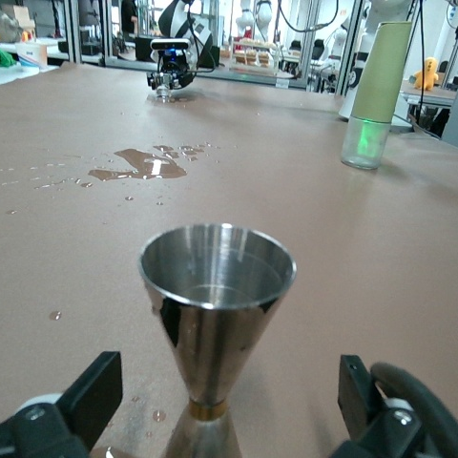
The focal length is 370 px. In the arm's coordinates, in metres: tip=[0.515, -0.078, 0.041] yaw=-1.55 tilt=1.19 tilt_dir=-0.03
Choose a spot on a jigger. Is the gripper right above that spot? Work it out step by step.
Jigger: pixel (218, 279)
Going straight down, the gripper lands at: (230, 372)
Error right in the image ≈ -0.008 m
Error up in the image ≈ -0.007 m, after correcting for the viewing angle (in raw pixels, the point is above the landing spot)
Image right, in the arm's axes = (cos(yaw), sin(yaw)) = (cos(-1.55), sin(-1.55)) = (0.021, -1.000)
Image up, in the arm's axes = (-sin(yaw), cos(yaw)) = (1.000, 0.021)
Move = error right × image right + error up × image up = -0.008 × (0.021, -1.000) + (-0.007) × (1.000, 0.021) = (-0.007, 0.008) m
New position = tip + move = (0.515, -0.078) + (-0.007, 0.008) = (0.508, -0.070) m
Distance to move = √((-0.007)² + 0.008²) = 0.011 m
Lined up (within 0.02 m)? 0.011 < 0.02, so yes
